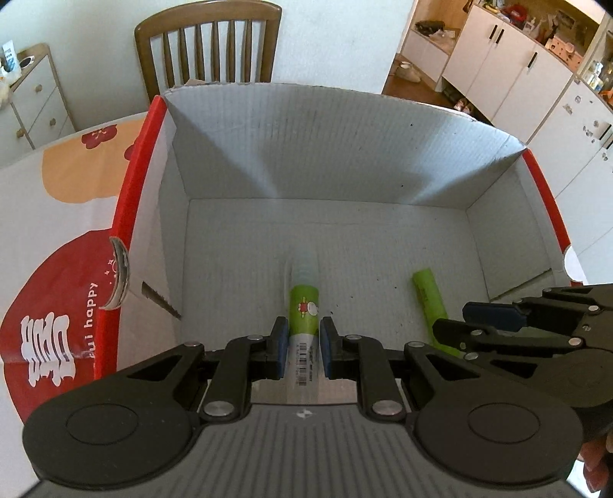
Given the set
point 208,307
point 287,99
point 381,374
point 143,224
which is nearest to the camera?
point 381,374

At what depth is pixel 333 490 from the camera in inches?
1.43

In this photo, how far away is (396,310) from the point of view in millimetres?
211

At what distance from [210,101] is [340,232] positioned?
14.2cm

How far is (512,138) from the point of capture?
17.0 cm

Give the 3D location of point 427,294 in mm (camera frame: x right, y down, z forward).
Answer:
(97, 31, 208)

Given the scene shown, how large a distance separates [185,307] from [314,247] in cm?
10.7

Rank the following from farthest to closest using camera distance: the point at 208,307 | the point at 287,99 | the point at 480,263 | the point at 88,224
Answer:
the point at 480,263 > the point at 88,224 > the point at 208,307 > the point at 287,99

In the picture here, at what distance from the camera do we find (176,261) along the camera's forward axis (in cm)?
17.8

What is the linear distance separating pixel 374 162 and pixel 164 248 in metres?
0.16

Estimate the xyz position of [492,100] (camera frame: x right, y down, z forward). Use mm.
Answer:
(1402, -1144, 1539)

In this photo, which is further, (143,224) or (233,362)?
(143,224)

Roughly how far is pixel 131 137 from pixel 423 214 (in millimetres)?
329

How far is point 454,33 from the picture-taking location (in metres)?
1.68

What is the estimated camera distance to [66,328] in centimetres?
16.0

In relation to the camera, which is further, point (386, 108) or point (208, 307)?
point (208, 307)

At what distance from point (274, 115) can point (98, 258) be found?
0.606 ft

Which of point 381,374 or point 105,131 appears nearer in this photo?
point 381,374

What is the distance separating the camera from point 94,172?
24.0 cm

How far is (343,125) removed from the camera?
0.17 metres

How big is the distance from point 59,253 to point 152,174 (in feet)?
0.57

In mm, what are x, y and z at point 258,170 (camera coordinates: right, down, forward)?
(-32, -62, 201)

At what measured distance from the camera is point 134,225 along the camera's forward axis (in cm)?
10.5
